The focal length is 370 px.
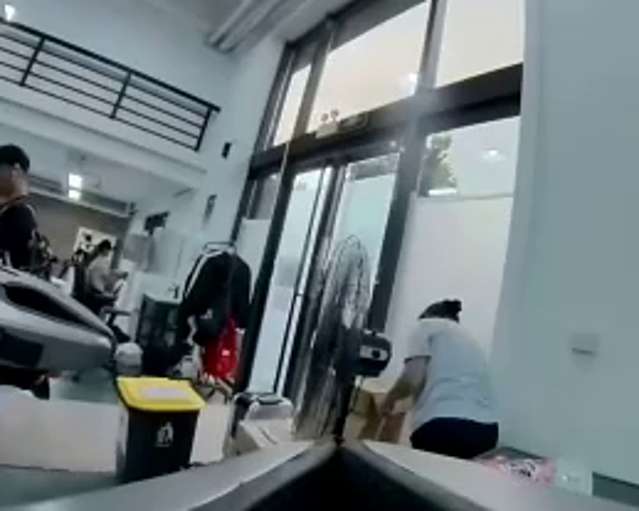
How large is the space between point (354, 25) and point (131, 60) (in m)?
3.146

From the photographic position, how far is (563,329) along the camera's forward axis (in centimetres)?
126.1

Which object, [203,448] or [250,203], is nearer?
[203,448]

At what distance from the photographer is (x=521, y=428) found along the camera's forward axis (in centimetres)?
128.2

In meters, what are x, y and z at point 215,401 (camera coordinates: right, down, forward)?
(-0.999, 1.383, 3.375)

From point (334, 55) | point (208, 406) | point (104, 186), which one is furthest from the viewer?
point (104, 186)

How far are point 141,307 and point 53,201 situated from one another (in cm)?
324.3

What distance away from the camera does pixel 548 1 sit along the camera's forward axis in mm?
1562

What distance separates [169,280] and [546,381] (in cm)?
453.9

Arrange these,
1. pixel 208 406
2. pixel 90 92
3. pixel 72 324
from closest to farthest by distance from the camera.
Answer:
1. pixel 72 324
2. pixel 208 406
3. pixel 90 92

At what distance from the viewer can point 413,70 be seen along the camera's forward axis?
2.775 metres

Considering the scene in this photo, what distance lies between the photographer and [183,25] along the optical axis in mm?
5026

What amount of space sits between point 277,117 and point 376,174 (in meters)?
2.209

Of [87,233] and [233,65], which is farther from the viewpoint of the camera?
[87,233]

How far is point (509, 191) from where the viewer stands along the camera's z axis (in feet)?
6.322

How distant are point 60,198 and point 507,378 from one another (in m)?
7.276

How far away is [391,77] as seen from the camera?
2.970 m

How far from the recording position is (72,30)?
4.167 meters

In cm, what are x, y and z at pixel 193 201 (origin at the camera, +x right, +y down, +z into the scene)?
(-175.3, -75.7, 507.0)

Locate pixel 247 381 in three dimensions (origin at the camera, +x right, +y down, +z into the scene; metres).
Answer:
(-0.711, 1.232, 3.533)

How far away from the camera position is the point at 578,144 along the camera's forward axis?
1.354 metres

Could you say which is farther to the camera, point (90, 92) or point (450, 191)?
point (90, 92)

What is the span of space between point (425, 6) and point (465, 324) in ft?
9.016
